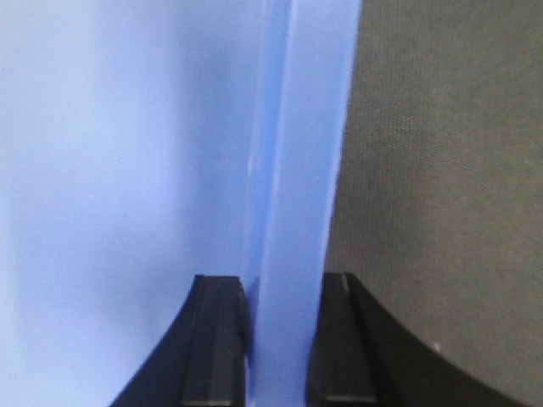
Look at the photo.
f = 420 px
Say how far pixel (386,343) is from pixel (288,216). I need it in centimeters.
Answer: 3.1 cm.
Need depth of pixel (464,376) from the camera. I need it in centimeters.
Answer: 6.9 cm.
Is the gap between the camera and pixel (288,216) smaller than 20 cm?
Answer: Yes.
